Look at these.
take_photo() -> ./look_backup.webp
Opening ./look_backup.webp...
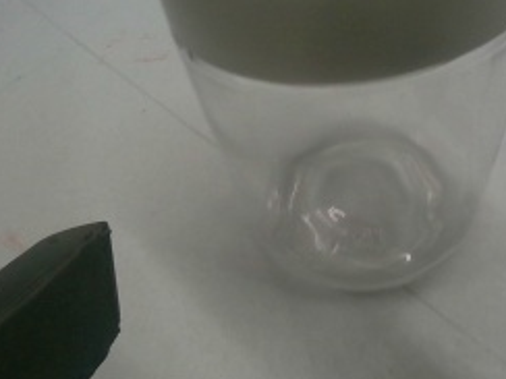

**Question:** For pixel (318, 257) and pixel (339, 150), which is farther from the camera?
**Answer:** pixel (339, 150)

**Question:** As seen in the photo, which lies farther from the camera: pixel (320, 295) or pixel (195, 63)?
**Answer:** pixel (195, 63)

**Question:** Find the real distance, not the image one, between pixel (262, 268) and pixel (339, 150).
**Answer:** around 0.064m

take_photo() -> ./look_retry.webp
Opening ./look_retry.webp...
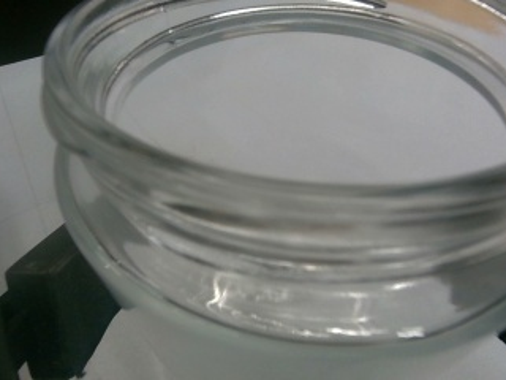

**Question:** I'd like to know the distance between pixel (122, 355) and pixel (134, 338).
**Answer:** around 0.010m

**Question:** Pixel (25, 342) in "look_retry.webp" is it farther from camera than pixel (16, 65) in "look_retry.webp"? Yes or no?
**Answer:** no

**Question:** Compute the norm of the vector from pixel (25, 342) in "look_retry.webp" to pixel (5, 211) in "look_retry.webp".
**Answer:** around 0.226m

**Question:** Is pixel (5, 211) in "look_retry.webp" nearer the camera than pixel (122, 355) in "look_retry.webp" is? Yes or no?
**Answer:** no

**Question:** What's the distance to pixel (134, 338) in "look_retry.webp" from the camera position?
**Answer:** around 0.176m

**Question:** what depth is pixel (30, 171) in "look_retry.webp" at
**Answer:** around 0.270m

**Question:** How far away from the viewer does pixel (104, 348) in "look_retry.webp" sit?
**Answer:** around 0.173m

